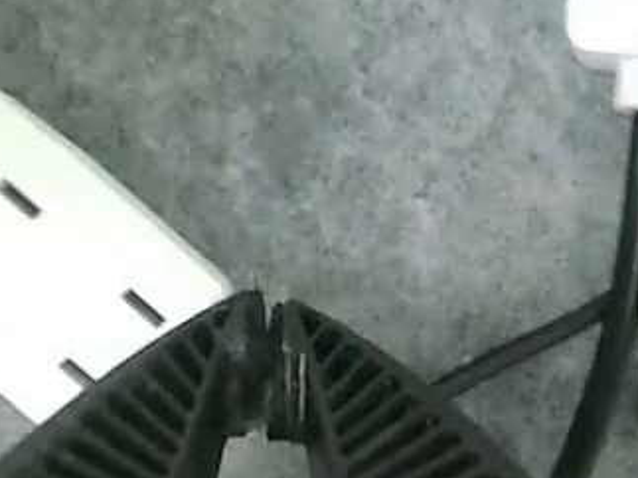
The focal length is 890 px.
> Say whether the white socket block at x=20, y=249 sits closer to the lens than pixel x=344, y=455 does. (Y/N)
N
> Let me check the distance from the white socket block at x=20, y=249 to pixel x=159, y=208. Answer in mm.
25 millimeters
> How far is it from pixel x=133, y=230 over to pixel x=609, y=398 (mm)?
79 millimeters
> Looking at this photo, what's the depth of pixel x=556, y=283 (mm)?
153 millimeters
> Which one's further back, pixel x=159, y=208 or pixel x=307, y=427?
pixel x=159, y=208
> Pixel x=133, y=230 is less than 70 millimeters from camera, true? (Y/N)
N
> Are the camera and pixel x=609, y=398 separated by more than 70 millimeters? (Y/N)
Y
> What's the distance from my viewpoint to pixel x=72, y=249 (mm)?
127 millimeters
